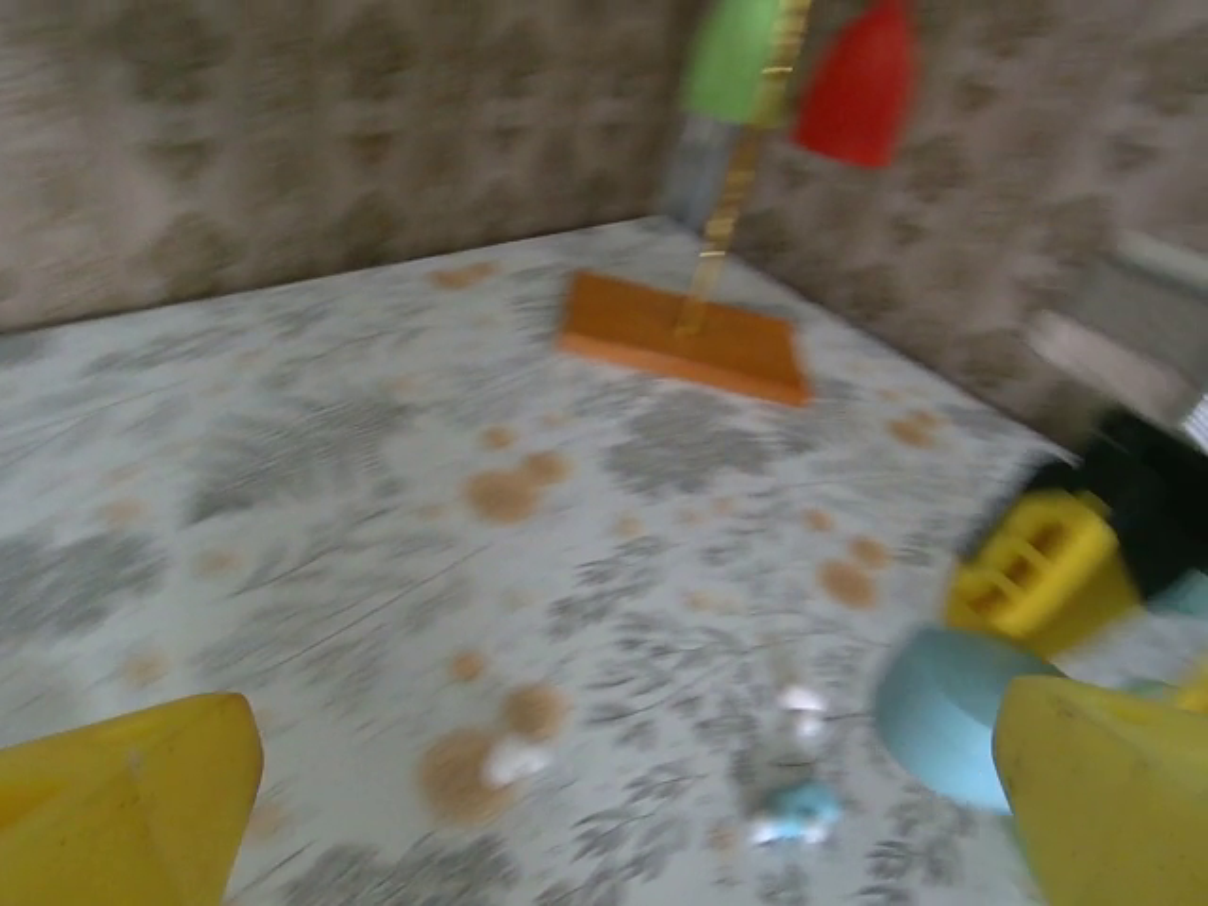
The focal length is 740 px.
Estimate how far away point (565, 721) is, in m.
0.338
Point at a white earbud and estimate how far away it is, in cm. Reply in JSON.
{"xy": [803, 703], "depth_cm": 37.8}
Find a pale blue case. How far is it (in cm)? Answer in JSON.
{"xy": [954, 716], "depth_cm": 15.8}
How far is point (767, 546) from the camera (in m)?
0.466
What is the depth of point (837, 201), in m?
0.788
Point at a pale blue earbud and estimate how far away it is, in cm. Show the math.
Pixel: (793, 812)
Opposite edges: (758, 814), (841, 811)
Size in pixels = sqrt((841 - 758)**2 + (814 - 811)**2) = 83 px
Real size ~ 3.8 cm
Depth = focal length * real size / size in pixels = 740 * 3.8 / 83 = 33.9 cm
